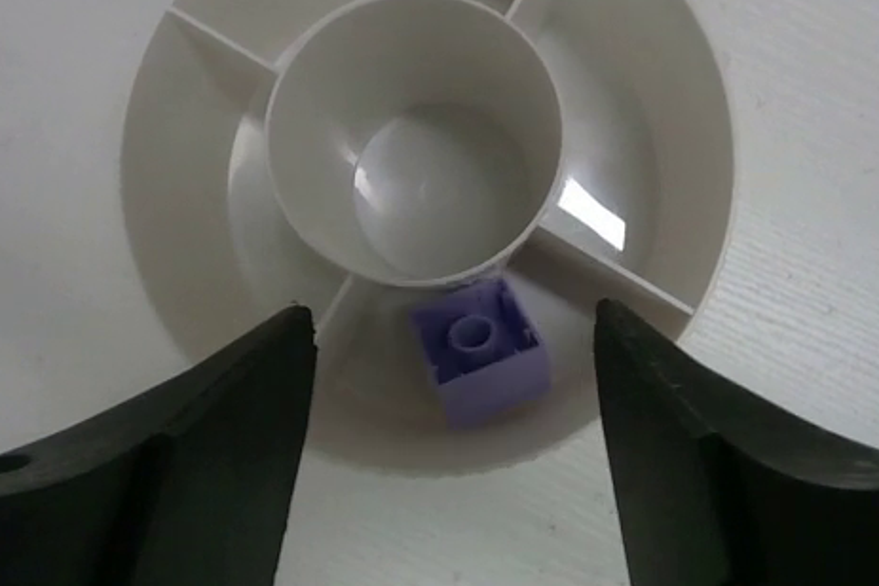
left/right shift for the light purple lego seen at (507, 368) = right 0.012 m
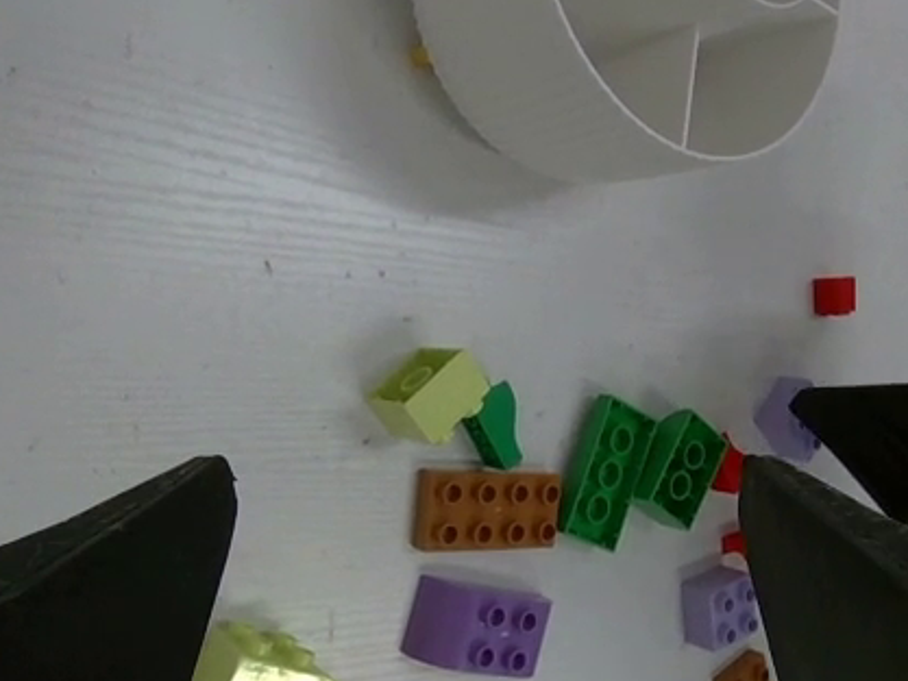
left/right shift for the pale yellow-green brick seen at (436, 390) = left 0.021 m
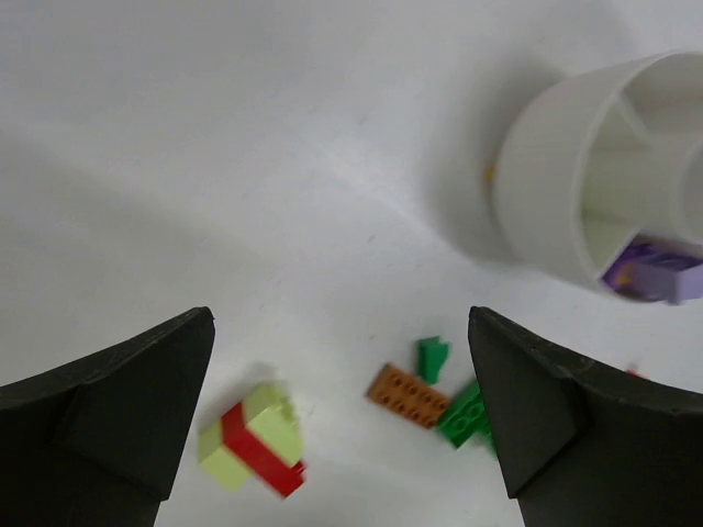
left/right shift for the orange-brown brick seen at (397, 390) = right 0.038 m
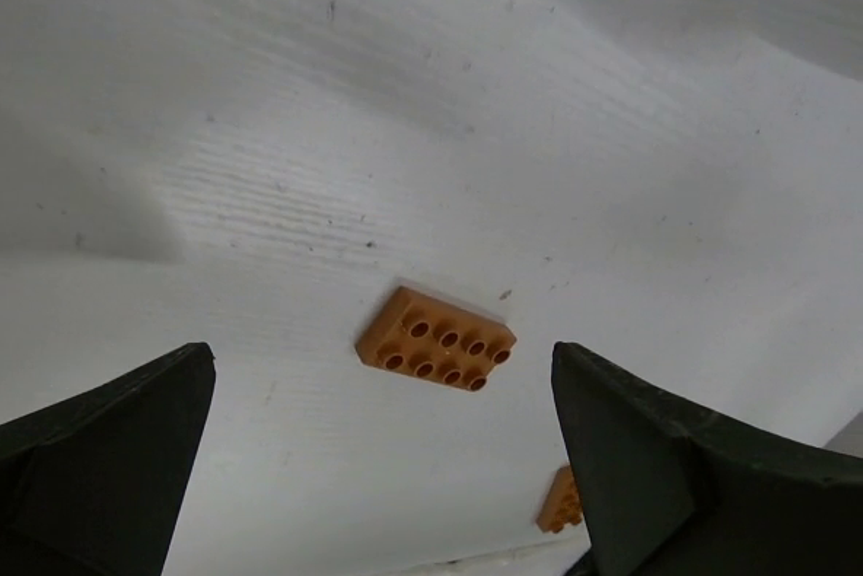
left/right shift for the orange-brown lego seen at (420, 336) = right 0.013 m
